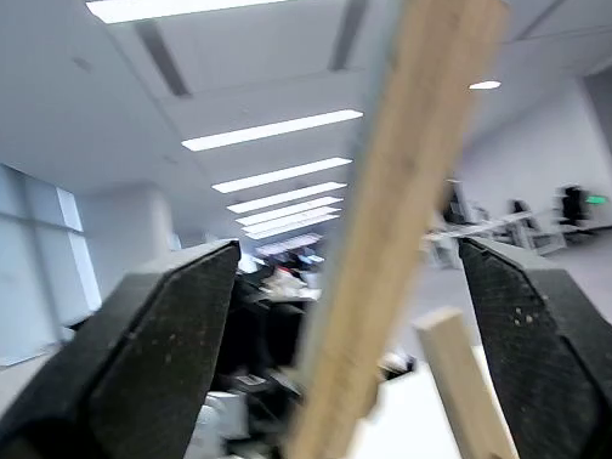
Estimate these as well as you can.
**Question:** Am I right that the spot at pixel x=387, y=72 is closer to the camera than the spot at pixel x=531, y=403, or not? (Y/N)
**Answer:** N

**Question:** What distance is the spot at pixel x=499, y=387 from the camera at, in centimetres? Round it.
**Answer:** 8 cm

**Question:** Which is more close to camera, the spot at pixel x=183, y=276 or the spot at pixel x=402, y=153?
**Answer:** The spot at pixel x=183, y=276

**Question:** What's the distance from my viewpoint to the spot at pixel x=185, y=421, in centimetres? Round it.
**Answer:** 8 cm

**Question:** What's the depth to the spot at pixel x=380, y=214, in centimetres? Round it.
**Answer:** 13 cm

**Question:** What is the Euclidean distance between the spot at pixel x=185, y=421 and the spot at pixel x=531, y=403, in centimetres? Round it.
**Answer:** 7 cm

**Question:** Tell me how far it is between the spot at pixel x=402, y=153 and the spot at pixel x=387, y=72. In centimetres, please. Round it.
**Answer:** 3 cm

